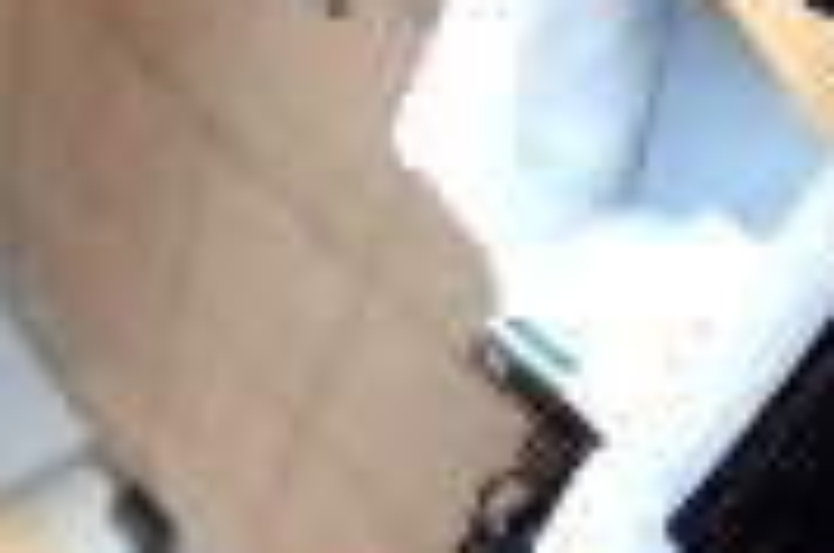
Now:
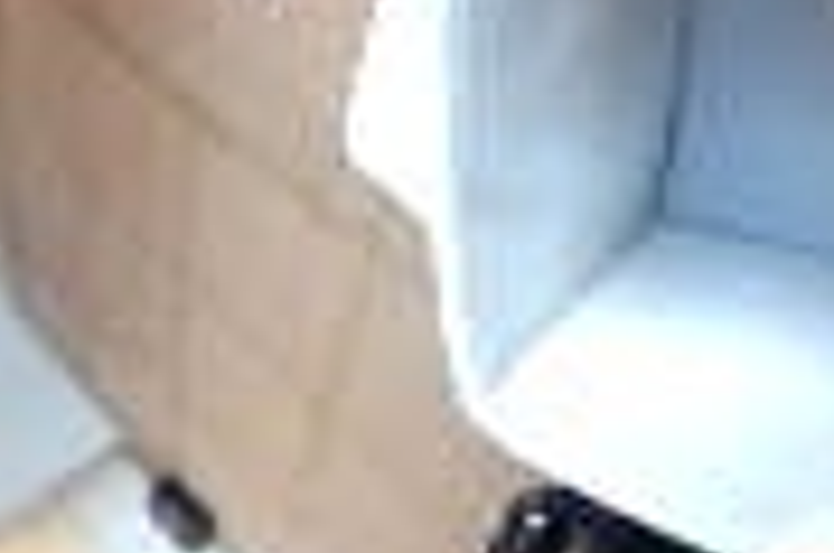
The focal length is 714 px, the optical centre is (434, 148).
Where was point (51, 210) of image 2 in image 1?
[54, 211]
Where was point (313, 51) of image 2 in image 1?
[342, 86]
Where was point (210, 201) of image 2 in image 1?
[216, 216]
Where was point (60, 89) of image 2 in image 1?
[81, 94]
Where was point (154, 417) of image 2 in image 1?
[130, 422]
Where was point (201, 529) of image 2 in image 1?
[160, 539]
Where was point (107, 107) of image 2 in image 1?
[126, 116]
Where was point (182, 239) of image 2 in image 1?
[183, 250]
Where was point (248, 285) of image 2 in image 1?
[242, 300]
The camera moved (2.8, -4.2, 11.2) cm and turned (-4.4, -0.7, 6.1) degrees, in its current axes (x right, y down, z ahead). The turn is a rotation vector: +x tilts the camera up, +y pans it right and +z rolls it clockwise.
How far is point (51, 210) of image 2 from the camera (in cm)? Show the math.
Same point in image 1: (54, 211)
Lens distortion: too large to triangulate
Depth ≈ 269.8 cm
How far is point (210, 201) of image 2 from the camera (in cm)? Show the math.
Same point in image 1: (216, 216)
Lens distortion: small
With the camera's turn undone = (216, 216) rotated by (4.4, 0.7, -6.1) degrees = (232, 183)
Shift in x = 232 − 210 = 22 px
Pixels from centre = 232 − 434 = -202 px
Depth = (focal length × move right − pixels from centre × move ahead) / shift = (714 × 2.8 − (-202) × 11.2) / 22 = (1999.2 − (-2262.4)) / 22 = 4261.6 / 22 = 193.7 cm
